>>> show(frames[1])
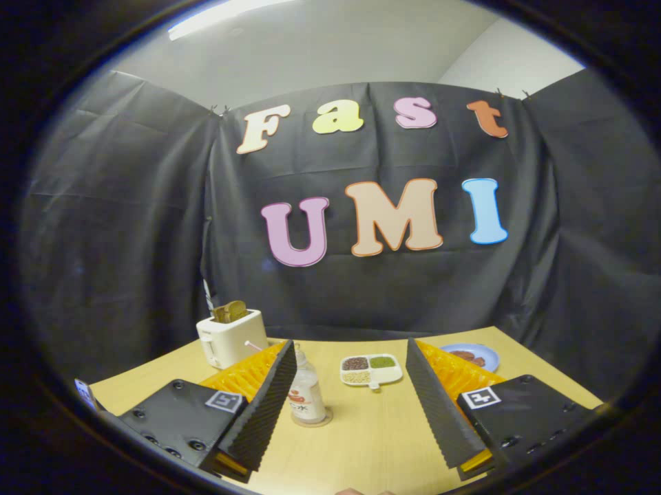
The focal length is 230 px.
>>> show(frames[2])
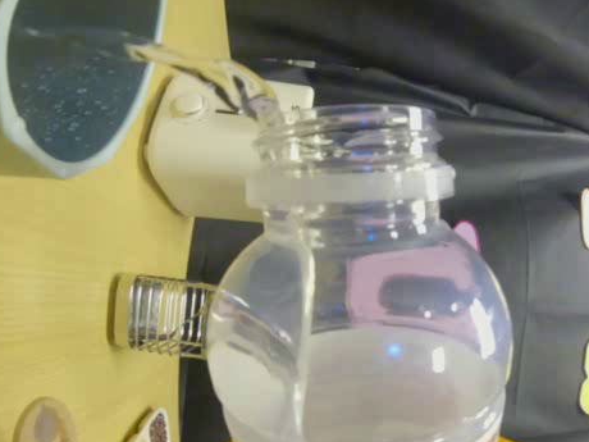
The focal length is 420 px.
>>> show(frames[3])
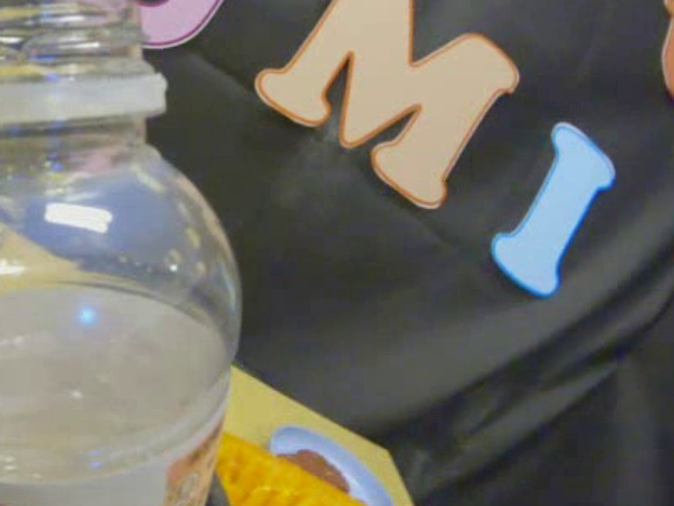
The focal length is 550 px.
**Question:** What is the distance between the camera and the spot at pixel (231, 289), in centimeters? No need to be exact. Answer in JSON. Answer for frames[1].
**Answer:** {"value_cm": 101}

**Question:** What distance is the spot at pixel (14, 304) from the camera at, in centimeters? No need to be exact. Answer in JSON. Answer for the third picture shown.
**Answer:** {"value_cm": 6}

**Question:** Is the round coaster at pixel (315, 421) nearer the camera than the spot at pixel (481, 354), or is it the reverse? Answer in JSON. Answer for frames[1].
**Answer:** {"value": "round coaster at pixel (315, 421)"}

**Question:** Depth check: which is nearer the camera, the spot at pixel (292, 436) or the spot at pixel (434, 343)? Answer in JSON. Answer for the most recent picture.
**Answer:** {"value": "spot at pixel (292, 436)"}

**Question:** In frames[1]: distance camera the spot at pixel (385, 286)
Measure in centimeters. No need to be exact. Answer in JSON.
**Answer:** {"value_cm": 80}

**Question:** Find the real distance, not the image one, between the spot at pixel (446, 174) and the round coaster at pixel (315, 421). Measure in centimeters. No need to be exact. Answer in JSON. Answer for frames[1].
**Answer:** {"value_cm": 98}

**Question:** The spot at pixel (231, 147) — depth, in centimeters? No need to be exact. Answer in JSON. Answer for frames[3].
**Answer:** {"value_cm": 73}

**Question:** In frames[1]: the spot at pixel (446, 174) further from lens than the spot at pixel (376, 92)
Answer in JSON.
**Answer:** {"value": false}

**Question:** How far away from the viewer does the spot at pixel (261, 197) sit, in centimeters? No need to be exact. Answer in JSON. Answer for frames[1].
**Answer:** {"value_cm": 98}

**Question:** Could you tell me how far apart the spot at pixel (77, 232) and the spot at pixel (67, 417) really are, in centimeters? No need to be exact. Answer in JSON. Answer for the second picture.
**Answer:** {"value_cm": 15}

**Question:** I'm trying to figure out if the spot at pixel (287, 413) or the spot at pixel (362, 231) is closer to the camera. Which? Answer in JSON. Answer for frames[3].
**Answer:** {"value": "spot at pixel (287, 413)"}

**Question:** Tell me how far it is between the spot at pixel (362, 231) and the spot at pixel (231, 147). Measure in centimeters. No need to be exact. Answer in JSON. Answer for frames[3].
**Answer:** {"value_cm": 23}

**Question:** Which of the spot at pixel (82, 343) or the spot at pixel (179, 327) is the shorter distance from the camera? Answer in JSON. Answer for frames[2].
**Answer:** {"value": "spot at pixel (82, 343)"}

